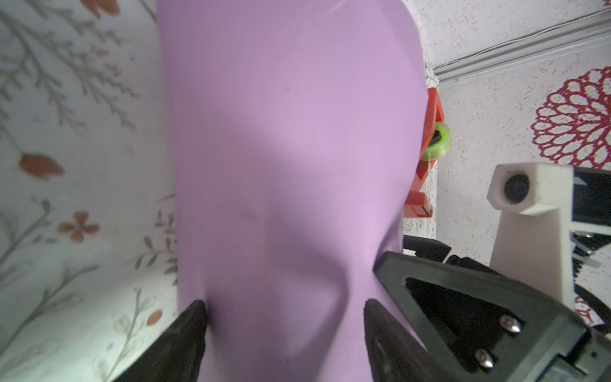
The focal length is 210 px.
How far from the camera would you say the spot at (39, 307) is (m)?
0.080
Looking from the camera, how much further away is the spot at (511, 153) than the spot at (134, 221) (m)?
0.402
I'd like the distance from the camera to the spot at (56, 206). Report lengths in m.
0.083
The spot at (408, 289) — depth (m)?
0.107
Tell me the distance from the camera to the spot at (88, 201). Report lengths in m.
0.090
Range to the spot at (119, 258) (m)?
0.097
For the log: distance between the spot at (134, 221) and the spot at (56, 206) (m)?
0.026
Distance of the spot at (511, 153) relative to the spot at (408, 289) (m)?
0.621
